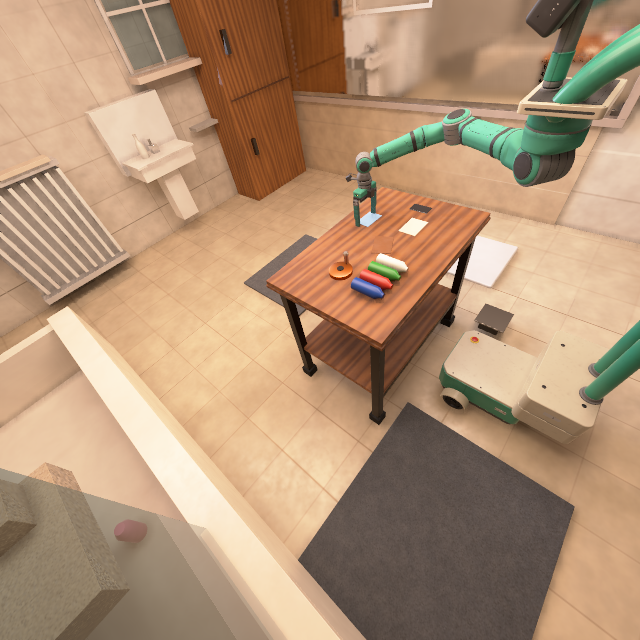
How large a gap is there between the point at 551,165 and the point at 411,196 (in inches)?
34.04

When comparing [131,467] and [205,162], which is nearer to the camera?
[131,467]

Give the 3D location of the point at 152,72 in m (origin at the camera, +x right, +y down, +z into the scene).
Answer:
(-1.413, -2.088, 2.554)

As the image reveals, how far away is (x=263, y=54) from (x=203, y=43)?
23.28 inches

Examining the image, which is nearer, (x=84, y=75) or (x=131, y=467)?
(x=131, y=467)

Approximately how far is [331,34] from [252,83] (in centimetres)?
84.1

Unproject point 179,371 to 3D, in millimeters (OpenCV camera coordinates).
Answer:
(-997, 366, 2149)

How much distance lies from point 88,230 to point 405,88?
120.36 inches

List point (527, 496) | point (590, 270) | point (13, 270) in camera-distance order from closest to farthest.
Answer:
1. point (527, 496)
2. point (590, 270)
3. point (13, 270)

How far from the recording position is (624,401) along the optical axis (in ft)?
5.254

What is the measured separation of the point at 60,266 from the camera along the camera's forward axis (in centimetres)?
265.6

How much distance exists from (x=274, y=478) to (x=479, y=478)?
1020 mm

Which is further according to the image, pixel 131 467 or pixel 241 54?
pixel 241 54

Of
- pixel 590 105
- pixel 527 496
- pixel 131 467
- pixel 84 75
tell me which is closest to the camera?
pixel 590 105

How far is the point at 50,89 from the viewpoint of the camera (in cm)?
227.0

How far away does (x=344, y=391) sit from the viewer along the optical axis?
1868mm

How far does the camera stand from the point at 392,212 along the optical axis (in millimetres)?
1595

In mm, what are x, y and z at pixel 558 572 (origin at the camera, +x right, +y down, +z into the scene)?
(963, 1019, 1222)

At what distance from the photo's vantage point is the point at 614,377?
42.99 inches

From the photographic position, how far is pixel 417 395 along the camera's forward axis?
5.855 feet

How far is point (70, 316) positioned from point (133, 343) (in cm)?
59.1

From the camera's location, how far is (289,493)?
5.073ft

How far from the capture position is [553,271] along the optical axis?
2.253 meters
